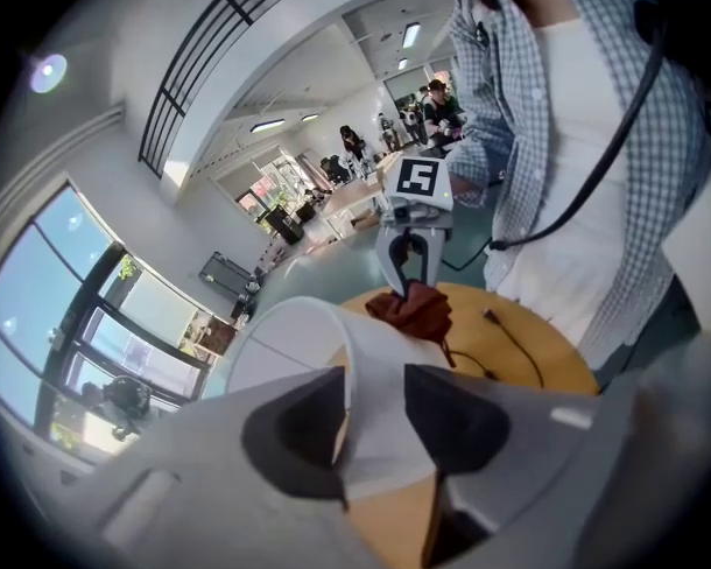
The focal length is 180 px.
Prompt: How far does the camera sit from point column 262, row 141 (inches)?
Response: 154.2 inches

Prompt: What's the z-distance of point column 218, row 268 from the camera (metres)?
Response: 2.833 metres

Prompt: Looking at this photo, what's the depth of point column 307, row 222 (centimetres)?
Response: 478.0 centimetres

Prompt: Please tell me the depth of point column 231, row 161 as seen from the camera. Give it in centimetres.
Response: 319.5 centimetres

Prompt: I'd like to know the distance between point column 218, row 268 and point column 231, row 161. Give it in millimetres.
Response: 2662 millimetres

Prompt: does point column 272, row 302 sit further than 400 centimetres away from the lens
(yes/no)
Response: no

